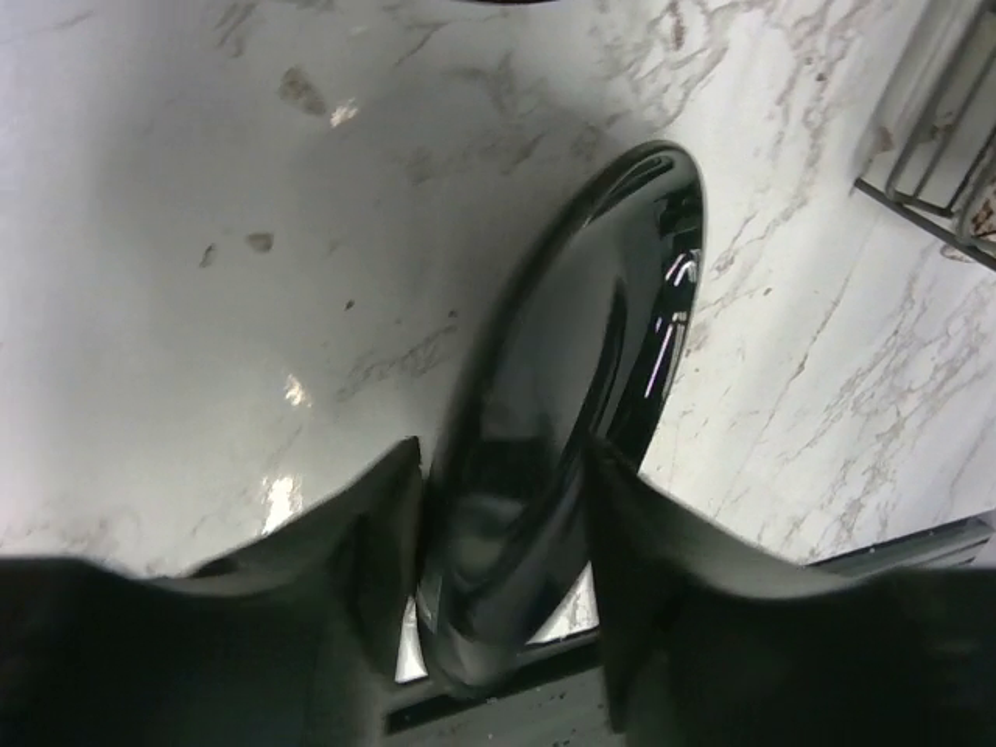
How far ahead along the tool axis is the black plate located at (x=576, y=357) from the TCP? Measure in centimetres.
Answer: 3.8 cm from the fingertips.
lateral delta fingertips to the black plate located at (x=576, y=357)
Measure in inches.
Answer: That's 0.9 in right.
